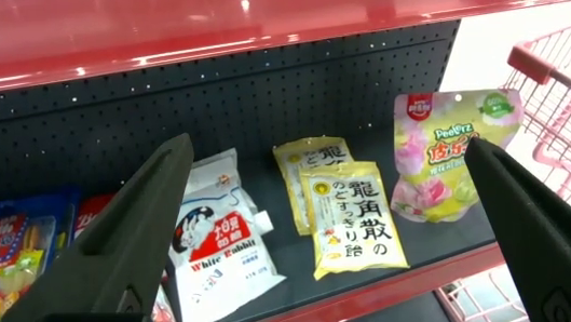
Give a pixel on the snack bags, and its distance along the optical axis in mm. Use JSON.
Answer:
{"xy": [354, 217], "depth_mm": 518}

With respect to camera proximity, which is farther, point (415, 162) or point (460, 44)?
point (460, 44)

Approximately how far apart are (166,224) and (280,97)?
49.8 centimetres

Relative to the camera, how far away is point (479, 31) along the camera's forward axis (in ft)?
2.024

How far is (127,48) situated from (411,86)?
59.1 centimetres

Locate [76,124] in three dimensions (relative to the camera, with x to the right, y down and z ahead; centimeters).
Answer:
(-29.8, -5.2, 52.4)

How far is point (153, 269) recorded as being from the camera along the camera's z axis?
0.097 meters

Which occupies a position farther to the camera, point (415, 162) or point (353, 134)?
point (353, 134)

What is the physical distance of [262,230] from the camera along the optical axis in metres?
0.518

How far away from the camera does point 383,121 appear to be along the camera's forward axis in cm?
68.4

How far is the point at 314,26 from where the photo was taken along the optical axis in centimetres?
16.7

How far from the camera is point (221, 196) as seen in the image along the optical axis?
52.5 cm

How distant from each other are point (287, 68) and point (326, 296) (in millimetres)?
342

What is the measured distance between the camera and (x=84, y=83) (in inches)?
19.41

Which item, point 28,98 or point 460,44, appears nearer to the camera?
point 28,98

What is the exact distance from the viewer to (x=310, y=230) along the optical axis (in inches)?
20.69

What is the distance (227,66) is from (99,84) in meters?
0.174

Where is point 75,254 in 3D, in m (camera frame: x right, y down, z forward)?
(-0.046, 0.021, 0.080)
